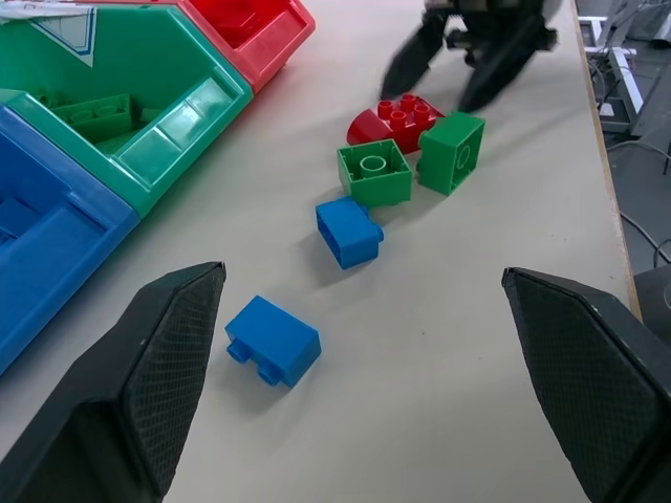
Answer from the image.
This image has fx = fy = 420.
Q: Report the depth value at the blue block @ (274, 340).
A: Roughly 15.7 cm
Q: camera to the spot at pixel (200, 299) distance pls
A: Roughly 8.6 cm
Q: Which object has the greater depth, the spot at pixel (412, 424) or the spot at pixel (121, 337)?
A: The spot at pixel (412, 424)
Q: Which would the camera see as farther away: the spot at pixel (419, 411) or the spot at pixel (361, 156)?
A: The spot at pixel (361, 156)
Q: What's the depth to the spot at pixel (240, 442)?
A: Roughly 14.9 cm
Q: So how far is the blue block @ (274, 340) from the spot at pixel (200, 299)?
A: Roughly 7.5 cm
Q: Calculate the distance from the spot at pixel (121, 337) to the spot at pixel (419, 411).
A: Roughly 11.5 cm
